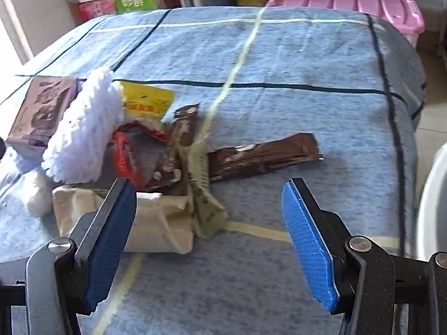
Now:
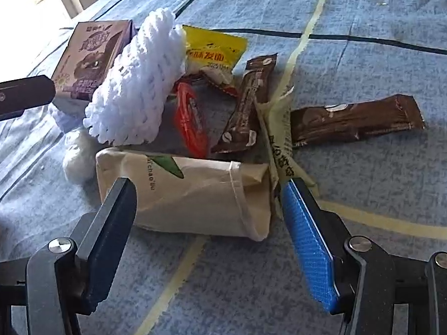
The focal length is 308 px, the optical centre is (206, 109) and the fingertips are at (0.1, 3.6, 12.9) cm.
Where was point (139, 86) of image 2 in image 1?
[85, 135]
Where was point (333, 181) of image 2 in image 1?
[242, 206]
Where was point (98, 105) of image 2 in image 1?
[53, 151]
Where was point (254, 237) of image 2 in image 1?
[179, 251]
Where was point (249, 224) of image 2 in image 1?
[174, 242]
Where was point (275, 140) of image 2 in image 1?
[192, 176]
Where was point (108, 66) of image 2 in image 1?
[59, 118]
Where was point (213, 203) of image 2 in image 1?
[146, 227]
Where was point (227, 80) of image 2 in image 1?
[157, 128]
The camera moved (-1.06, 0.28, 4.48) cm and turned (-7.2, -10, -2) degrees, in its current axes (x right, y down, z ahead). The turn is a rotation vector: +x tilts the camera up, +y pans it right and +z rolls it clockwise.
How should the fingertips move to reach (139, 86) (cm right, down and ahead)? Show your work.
Match in image 1: (85, 135)
Lens distortion: small
With the camera's turn undone = (85, 135) rotated by (7.2, 10, 2) degrees = (144, 93)
Disparity in y = 93 - 86 = 7 px, too small to triangulate
Depth by eye ≈ 16.3 cm
Right of the camera = (x - centre x) · depth / focal length = (139 - 206) · 16.3 / 308 = -3.5 cm
Down from the camera = (y - centre y) · depth / focal length = (86 - 109) · 16.3 / 308 = -1.2 cm
From the fingertips = (right, down, depth) - fingertips = (-3.5, -1.2, 16.3) - (0.1, 3.6, 12.9) = (-3.6, -4.8, 3.4) cm
Between the fingers? no
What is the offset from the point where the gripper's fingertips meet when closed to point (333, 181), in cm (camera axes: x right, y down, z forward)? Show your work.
Match in image 1: (242, 206)
Lens distortion: too large to triangulate
Depth by eye ≈ 15.1 cm
Right of the camera ≈ 6.7 cm
Down from the camera ≈ 3.9 cm
From the fingertips = (right, down, depth) - fingertips = (6.7, 3.9, 15.1) - (0.1, 3.6, 12.9) = (6.6, 0.3, 2.2) cm
Between the fingers? no
